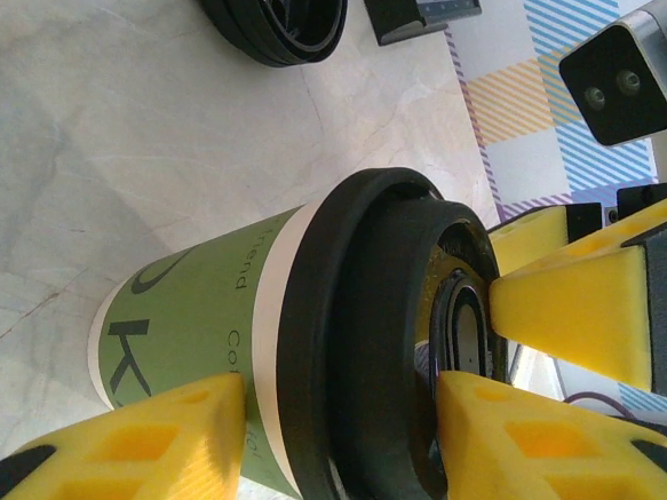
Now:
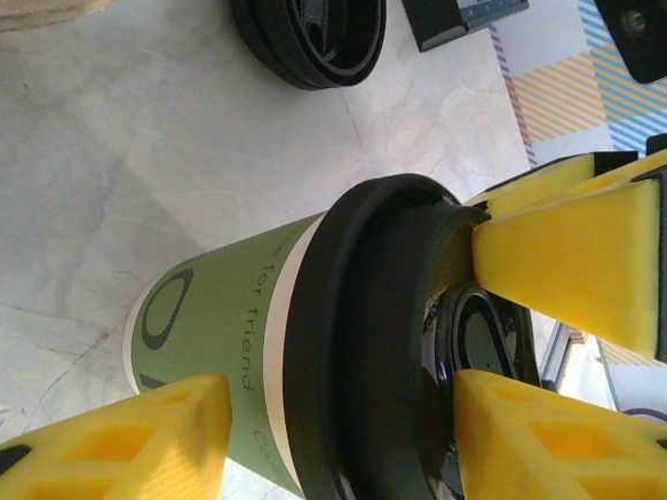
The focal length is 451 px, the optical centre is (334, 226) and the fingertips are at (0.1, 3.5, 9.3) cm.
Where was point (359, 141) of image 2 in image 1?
[320, 123]
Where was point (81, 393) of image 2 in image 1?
[27, 353]
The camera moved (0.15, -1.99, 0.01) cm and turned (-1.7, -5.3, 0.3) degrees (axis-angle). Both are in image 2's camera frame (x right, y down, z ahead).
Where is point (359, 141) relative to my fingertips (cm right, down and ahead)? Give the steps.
In image 1: (320, 123)
Lens distortion: small
Without the rotation = (320, 123) rotated by (1.7, 5.3, -0.3) degrees = (361, 109)
Parallax in y = 109 − 141 = -32 px
Pixels from centre = 109 − 226 = -117 px
Depth = (focal length × move down − pixels from centre × move ahead) / parallax = (451 × (-1.99) − (-117) × 0.01) / (-32) = (-897.49 − (-1.17)) / (-32) = -896.32 / (-32) = 28.0 cm
Right of the camera = (x − centre x) × depth / focal length = (359 − 334) × 28.0 / 451 = 1.6 cm
Down from the camera = (y − centre y) × depth / focal length = (141 − 226) × 28.0 / 451 = -5.3 cm
From the fingertips = (right, down, depth) − fingertips = (1.6, -5.3, 28.0) − (0.1, 3.5, 9.3) = (1.5, -8.8, 18.7) cm
Between the fingers? no
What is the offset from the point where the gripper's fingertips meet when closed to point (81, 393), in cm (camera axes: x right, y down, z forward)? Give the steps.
In image 1: (27, 353)
Lens distortion: small
Without the rotation = (27, 353) rotated by (1.7, 5.3, -0.3) degrees = (87, 334)
Parallax in y = 334 − 393 = -59 px
Pixels from centre = 334 − 226 = 108 px
Depth = (focal length × move down − pixels from centre × move ahead) / parallax = (451 × (-1.99) − 108 × 0.01) / (-59) = (-897.49 − 1.08) / (-59) = -898.57 / (-59) = 15.2 cm
Right of the camera = (x − centre x) × depth / focal length = (81 − 334) × 15.2 / 451 = -8.5 cm
Down from the camera = (y − centre y) × depth / focal length = (393 − 226) × 15.2 / 451 = 5.6 cm
From the fingertips = (right, down, depth) − fingertips = (-8.5, 5.6, 15.2) − (0.1, 3.5, 9.3) = (-8.6, 2.1, 5.9) cm
Between the fingers? no
